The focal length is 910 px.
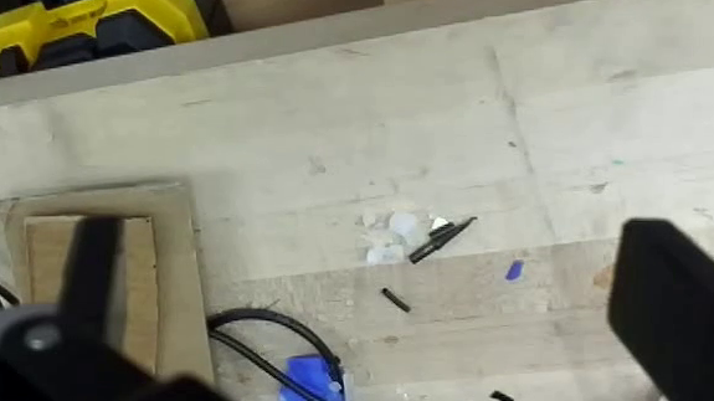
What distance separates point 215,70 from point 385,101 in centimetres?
8.6

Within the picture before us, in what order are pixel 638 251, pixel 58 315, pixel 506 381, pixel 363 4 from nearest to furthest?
pixel 58 315 → pixel 638 251 → pixel 506 381 → pixel 363 4

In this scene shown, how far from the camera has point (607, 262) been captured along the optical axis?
0.516 meters

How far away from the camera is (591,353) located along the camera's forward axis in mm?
554

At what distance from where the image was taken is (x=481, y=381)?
0.569 m

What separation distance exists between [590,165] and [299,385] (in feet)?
0.691

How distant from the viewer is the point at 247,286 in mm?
529

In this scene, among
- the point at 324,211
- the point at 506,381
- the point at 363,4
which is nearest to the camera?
the point at 324,211

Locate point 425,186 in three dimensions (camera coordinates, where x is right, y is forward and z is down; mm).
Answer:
(34, 488, -7)

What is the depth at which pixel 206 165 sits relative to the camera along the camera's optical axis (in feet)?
1.582

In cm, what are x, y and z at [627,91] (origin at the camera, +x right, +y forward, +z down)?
(12.5, 45.7, -5.2)

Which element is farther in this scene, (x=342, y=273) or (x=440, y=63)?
(x=342, y=273)

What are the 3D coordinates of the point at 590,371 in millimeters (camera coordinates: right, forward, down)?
(131, 561, 98)

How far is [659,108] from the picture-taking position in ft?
1.517

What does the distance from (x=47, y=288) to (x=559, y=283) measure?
279 millimetres

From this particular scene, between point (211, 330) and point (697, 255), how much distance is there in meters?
0.414

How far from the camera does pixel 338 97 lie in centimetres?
45.8

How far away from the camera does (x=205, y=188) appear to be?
491mm

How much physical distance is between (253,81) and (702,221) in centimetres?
23.9

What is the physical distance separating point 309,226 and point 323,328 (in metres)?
0.075

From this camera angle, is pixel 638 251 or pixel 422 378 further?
pixel 422 378

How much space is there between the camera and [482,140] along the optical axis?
1.550ft

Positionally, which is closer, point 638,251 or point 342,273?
point 638,251
